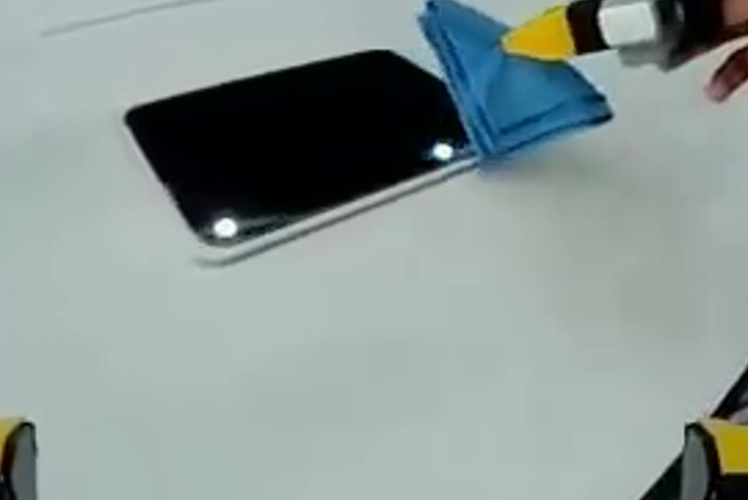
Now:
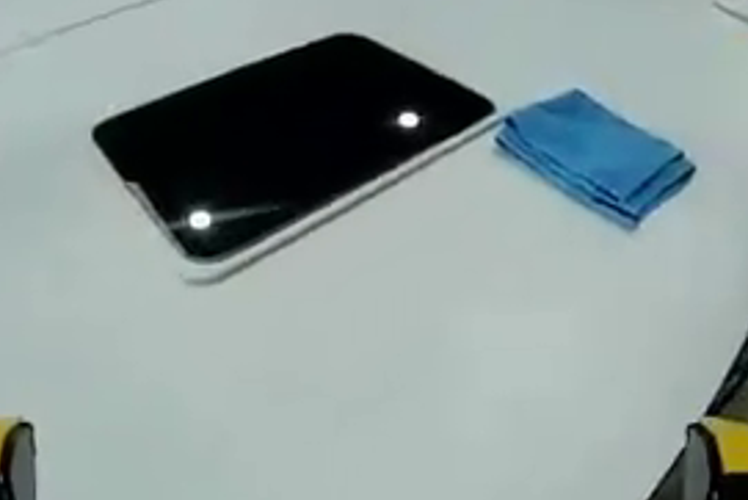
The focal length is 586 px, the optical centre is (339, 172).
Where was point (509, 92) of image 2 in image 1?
hidden
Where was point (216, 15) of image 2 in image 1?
[260, 20]
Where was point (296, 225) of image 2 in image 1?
[314, 219]
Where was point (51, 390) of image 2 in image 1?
[52, 350]
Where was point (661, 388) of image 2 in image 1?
[655, 417]
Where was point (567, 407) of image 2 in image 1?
[558, 425]
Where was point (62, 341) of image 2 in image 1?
[70, 305]
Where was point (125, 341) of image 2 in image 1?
[132, 312]
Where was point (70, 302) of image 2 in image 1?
[83, 270]
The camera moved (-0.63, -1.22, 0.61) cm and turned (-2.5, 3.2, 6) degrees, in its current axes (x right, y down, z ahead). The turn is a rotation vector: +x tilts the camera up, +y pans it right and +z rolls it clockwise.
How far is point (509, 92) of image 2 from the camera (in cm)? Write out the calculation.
In image 1: hidden, so can't triangulate
Depth ≈ 41.6 cm
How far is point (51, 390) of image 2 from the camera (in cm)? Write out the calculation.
In image 1: (52, 350)
Lens distortion: too large to triangulate
Depth ≈ 22.0 cm
